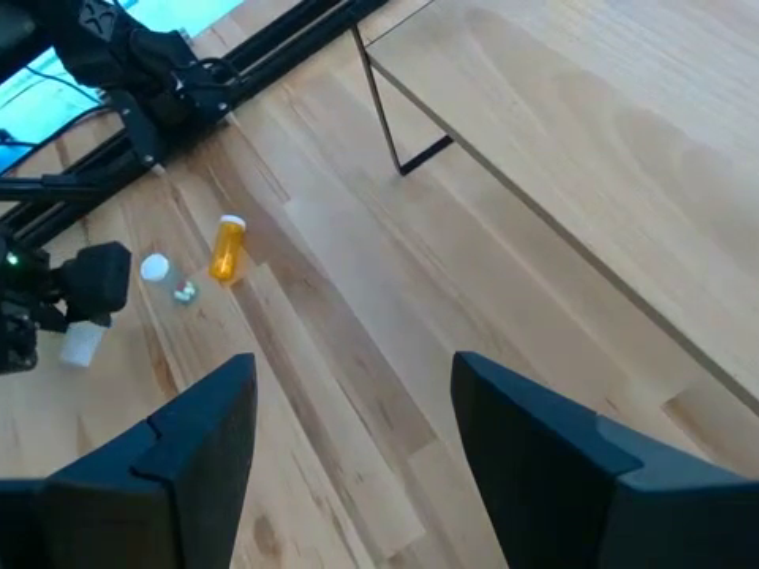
600 millimeters forward along the gripper axis — would that still leave it short of the white cap at pixel (154, 266)?
no
left or right to line up w/ the white cap at pixel (154, 266)? Tell me briefly.
The lateral correction needed for the white cap at pixel (154, 266) is to the left.
In which direction and by how much should the end effector translate sideways to align with the yellow-filled bottle? Tell me briefly.
The side-to-side move that centers the gripper on the yellow-filled bottle is 93 millimeters left.
